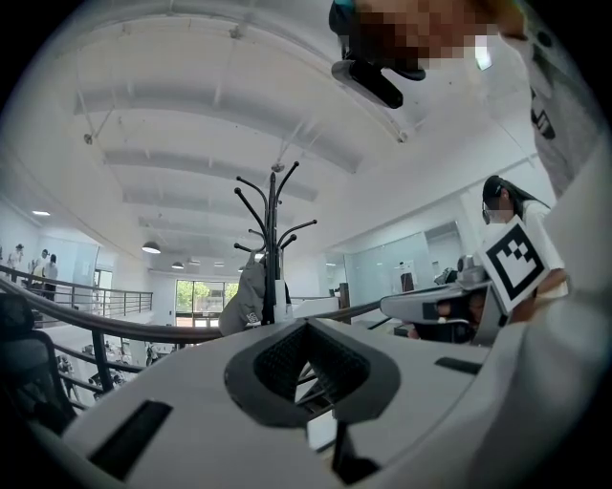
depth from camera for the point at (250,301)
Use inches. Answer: 16.2 inches
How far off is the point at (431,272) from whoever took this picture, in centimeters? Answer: 299.6 centimeters
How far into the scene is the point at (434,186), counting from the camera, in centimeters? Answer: 163.8 centimeters
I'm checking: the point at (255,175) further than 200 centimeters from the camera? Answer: Yes
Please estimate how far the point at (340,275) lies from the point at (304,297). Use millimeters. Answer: 1450 millimeters
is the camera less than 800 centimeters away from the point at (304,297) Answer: Yes
